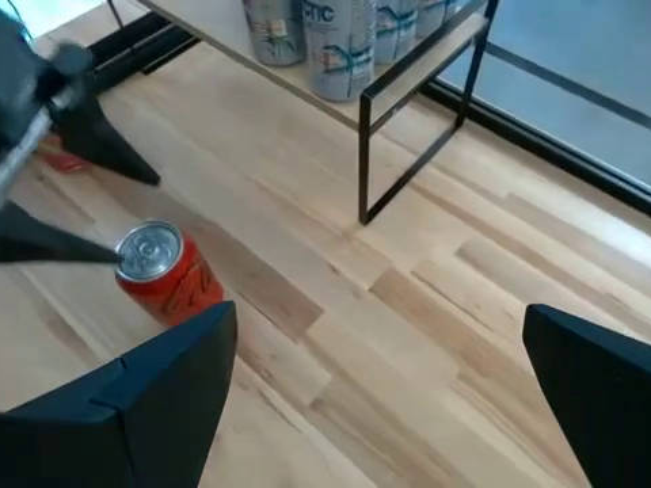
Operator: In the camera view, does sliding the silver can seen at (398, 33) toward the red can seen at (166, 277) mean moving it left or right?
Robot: left
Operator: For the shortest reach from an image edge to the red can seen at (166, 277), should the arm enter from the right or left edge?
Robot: left
